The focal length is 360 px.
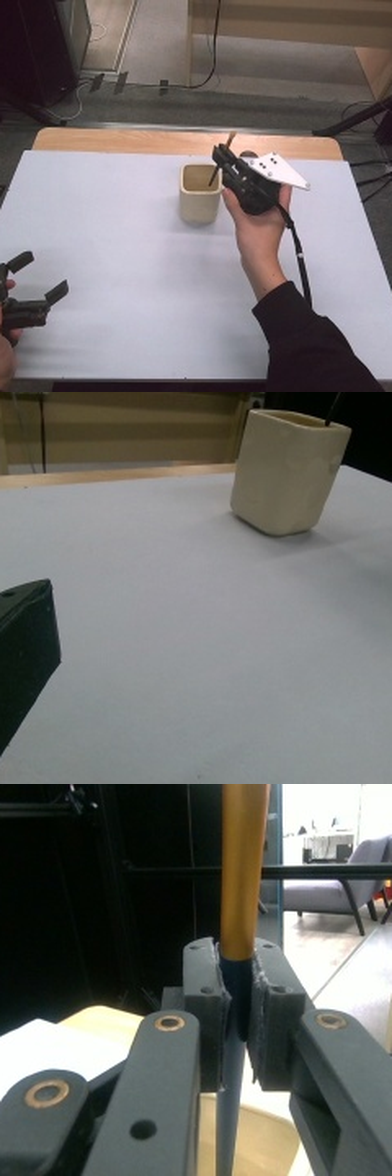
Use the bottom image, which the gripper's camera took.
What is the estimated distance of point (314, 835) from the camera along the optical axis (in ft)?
12.809

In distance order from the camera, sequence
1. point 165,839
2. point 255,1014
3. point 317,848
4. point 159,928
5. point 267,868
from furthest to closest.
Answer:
point 317,848
point 159,928
point 165,839
point 267,868
point 255,1014

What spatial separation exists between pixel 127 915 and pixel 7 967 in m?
0.483

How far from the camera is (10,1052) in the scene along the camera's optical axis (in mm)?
455

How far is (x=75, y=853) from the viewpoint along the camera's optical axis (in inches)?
51.41

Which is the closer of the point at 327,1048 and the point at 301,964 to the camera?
the point at 327,1048

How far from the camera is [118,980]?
5.079 ft

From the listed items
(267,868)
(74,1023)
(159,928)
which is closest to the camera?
(74,1023)

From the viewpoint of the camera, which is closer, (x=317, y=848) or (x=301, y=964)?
(x=301, y=964)

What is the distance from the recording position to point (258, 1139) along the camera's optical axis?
0.627ft

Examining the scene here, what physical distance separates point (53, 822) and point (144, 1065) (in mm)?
1387

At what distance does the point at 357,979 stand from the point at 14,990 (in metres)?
1.902

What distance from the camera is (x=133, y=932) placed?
146.5cm

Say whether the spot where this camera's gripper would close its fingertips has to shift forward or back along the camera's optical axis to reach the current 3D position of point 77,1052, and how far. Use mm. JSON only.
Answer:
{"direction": "forward", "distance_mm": 333}

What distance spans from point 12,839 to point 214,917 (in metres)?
0.728

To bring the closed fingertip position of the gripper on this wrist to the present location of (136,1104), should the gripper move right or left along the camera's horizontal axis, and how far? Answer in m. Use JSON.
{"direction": "left", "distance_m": 0.020}

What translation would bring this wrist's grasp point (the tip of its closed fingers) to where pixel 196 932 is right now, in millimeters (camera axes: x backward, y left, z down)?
(-1234, 8, -189)

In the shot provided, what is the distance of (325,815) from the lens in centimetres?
405.2

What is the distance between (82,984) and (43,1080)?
56.46 inches

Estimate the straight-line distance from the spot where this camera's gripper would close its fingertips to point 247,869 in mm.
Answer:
42

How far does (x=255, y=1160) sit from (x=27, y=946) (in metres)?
1.222

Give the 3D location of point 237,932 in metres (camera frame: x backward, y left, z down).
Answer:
(-0.095, -0.011, -0.013)

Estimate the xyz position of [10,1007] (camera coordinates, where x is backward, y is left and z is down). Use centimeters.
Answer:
(-121.2, 62.7, 9.1)

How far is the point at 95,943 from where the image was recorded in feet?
4.716

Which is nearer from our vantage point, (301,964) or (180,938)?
(180,938)

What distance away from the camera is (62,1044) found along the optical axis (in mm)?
464

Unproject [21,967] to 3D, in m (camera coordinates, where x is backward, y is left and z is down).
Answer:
(-1.227, 0.596, -0.042)
